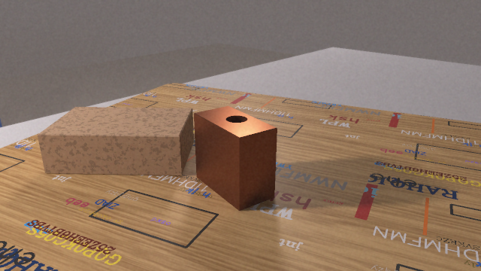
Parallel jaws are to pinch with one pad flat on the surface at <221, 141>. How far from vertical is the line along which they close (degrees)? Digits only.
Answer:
90
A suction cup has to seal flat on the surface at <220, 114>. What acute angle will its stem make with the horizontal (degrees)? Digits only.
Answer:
90
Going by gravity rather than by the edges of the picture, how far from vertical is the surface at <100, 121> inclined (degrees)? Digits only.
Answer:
90
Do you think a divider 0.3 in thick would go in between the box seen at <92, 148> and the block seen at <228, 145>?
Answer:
Yes.
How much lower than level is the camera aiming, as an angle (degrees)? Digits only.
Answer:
22
